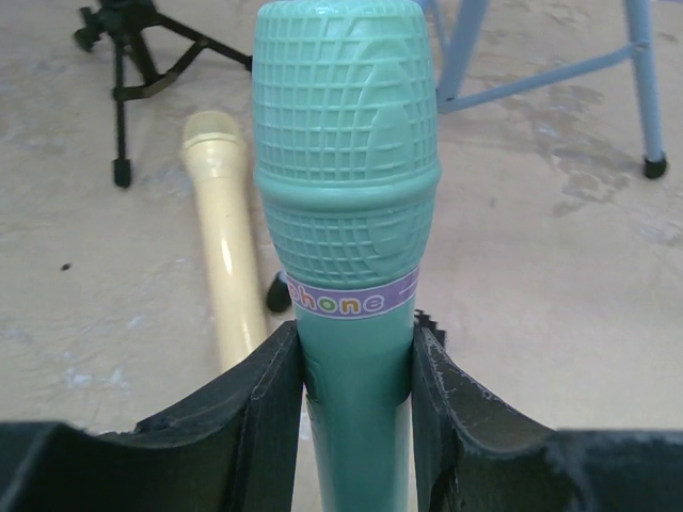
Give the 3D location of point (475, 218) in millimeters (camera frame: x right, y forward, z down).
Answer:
(112, 377, -32)

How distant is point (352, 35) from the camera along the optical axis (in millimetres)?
88

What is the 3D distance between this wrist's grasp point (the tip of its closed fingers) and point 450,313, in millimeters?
205

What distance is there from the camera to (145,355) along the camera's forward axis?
1.042ft

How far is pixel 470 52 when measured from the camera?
1.093ft

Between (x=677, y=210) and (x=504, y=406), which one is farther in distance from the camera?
(x=677, y=210)

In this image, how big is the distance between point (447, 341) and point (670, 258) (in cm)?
21.6

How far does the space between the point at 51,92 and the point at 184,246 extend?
0.196m

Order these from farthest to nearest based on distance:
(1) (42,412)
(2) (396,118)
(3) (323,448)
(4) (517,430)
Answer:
1. (1) (42,412)
2. (3) (323,448)
3. (2) (396,118)
4. (4) (517,430)

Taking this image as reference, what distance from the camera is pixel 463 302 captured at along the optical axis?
13.49 inches

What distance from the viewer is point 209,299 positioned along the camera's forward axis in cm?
33.7

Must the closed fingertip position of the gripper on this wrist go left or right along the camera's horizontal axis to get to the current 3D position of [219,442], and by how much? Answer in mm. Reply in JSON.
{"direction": "left", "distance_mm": 24}

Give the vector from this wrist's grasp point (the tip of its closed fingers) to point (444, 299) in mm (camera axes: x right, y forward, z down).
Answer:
(72, 195, 8)

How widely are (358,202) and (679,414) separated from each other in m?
0.344

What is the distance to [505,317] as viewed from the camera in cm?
33.8

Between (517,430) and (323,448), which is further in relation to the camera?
(323,448)

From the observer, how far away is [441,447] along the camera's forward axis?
7.2cm

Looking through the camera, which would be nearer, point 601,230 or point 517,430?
point 517,430

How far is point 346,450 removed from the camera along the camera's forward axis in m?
0.141

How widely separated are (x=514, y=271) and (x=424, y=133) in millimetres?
285

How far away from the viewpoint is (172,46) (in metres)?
0.448

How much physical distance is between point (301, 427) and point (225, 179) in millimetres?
179

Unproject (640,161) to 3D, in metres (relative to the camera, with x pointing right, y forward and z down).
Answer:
(0.285, 0.412, -0.090)

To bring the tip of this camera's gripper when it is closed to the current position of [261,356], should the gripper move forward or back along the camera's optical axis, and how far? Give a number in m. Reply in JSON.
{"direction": "back", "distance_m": 0.035}

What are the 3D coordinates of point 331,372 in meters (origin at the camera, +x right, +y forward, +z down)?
(-0.003, 0.128, 0.032)

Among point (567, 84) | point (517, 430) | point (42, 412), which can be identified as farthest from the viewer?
point (567, 84)
